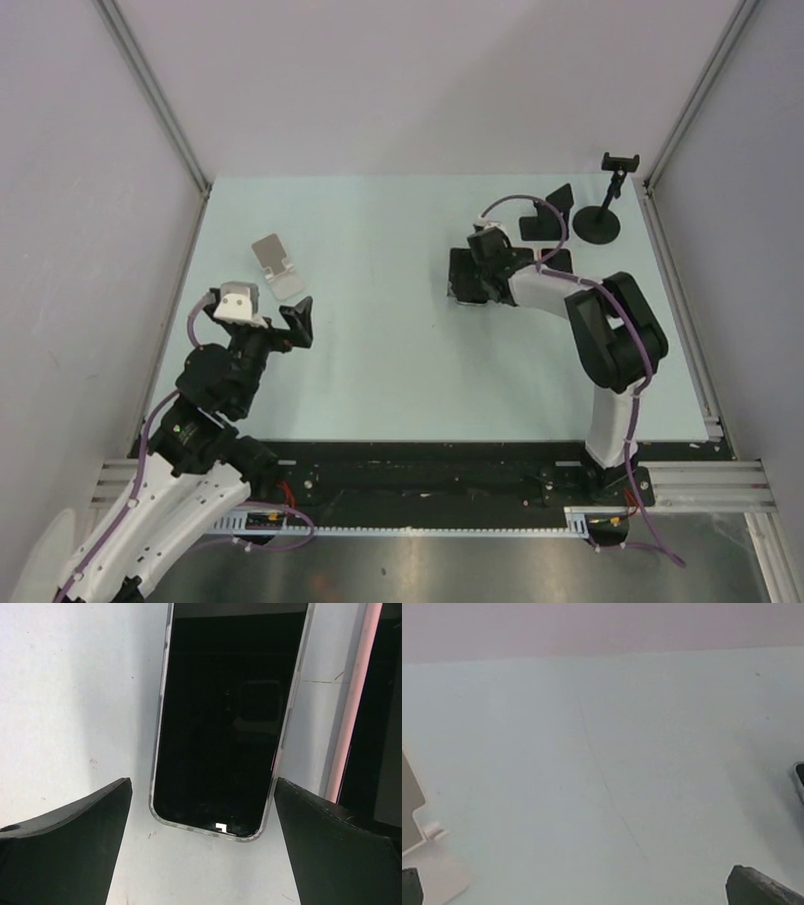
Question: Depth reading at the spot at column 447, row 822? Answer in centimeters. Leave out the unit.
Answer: 50.5

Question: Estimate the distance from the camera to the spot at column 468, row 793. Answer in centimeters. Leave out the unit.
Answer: 53.6

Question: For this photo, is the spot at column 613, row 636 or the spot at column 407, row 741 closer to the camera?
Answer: spot at column 407, row 741

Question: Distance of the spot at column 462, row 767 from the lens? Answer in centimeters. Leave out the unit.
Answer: 56.2

